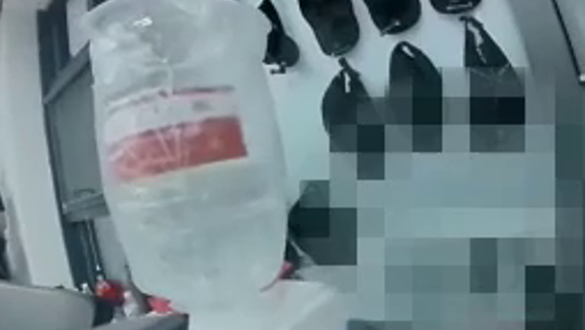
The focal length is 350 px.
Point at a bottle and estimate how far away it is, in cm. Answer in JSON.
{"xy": [183, 105], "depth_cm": 43.0}
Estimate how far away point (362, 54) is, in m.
0.915
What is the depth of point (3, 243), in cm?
202.0
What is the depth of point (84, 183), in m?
1.977
